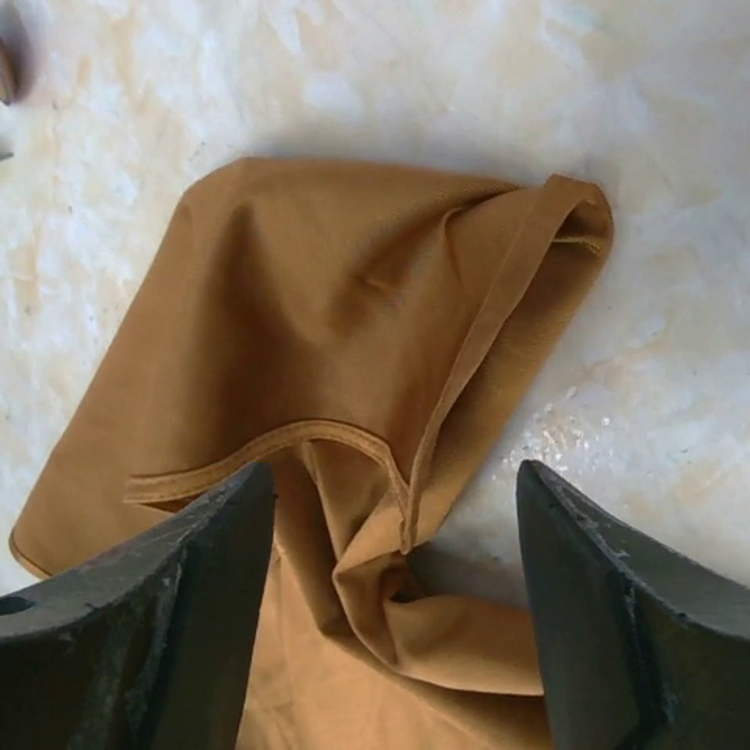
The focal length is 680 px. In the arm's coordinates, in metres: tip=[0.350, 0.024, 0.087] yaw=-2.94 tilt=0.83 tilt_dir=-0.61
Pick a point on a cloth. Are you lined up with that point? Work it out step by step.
Cloth: at (364, 289)
Where the gripper would land if lowered straight down: (540, 391)
Gap right in the image ≈ -0.051 m
Gap up in the image ≈ 0.028 m
Image right, in the arm's axes = (cos(yaw), sin(yaw)) = (cos(-2.94), sin(-2.94)) = (-0.980, -0.200)
Image up, in the arm's axes = (-sin(yaw), cos(yaw)) = (0.200, -0.980)
Move = gap right × image right + gap up × image up = -0.051 × (-0.980, -0.200) + 0.028 × (0.200, -0.980) = (0.056, -0.017) m
Target = tip + move = (0.350, 0.024) + (0.056, -0.017) = (0.406, 0.007) m
Distance to move = √(0.056² + (-0.017)²) = 0.059 m
Lined up (within 0.02 m)? 0.059 ≥ 0.02, so no
